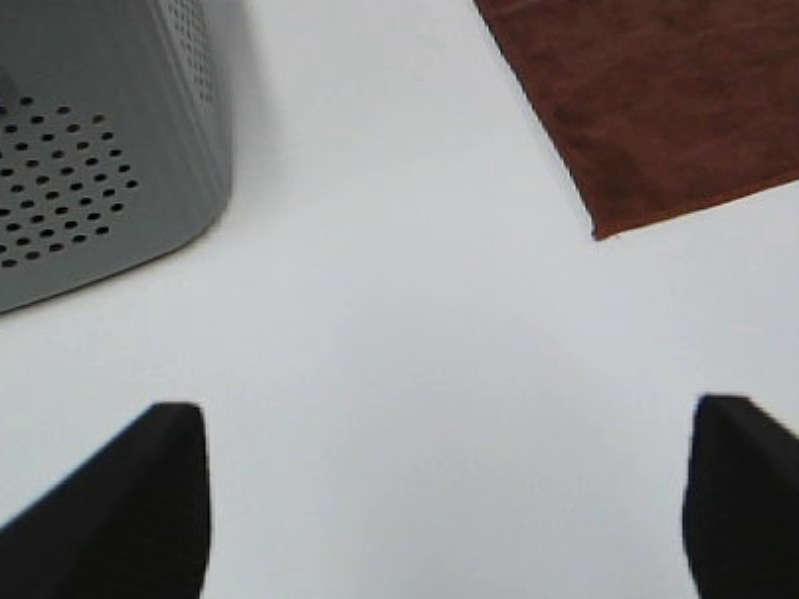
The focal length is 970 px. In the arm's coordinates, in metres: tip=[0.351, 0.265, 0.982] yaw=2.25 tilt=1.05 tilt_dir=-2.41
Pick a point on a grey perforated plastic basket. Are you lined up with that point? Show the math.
Grey perforated plastic basket: pixel (14, 159)
Going straight down, the gripper lands: below the picture
Error right in the picture ≈ -0.183 m
Error up in the picture ≈ 0.212 m
Picture right, in the arm's axes = (cos(yaw), sin(yaw)) = (cos(2.25), sin(2.25)) = (-0.628, 0.778)
Picture up, in the arm's axes = (-sin(yaw), cos(yaw)) = (-0.778, -0.628)
Move = error right × picture right + error up × picture up = -0.183 × (-0.628, 0.778) + 0.212 × (-0.778, -0.628) = (-0.050, -0.276) m
New position = tip + move = (0.351, 0.265) + (-0.050, -0.276) = (0.301, -0.011) m
Length of the move = √((-0.050)² + (-0.276)²) = 0.280 m
Lined up (within 0.02 m)? 0.280 ≥ 0.02, so no
